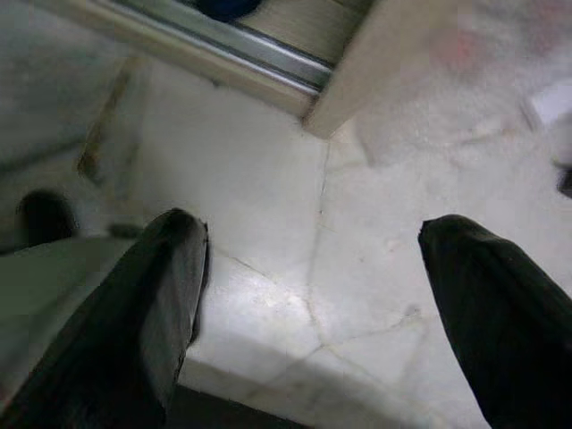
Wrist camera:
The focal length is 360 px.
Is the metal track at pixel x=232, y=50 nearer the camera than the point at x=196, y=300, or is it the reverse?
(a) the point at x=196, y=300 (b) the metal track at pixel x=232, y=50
(a)
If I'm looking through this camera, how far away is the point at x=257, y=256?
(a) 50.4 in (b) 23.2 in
(b)
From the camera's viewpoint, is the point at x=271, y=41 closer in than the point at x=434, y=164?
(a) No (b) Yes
(b)
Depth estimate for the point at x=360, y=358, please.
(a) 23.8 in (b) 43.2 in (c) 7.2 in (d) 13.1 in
(a)
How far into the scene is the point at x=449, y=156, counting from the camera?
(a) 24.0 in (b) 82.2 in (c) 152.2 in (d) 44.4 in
(a)
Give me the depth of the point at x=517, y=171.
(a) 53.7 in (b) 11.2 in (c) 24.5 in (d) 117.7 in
(c)
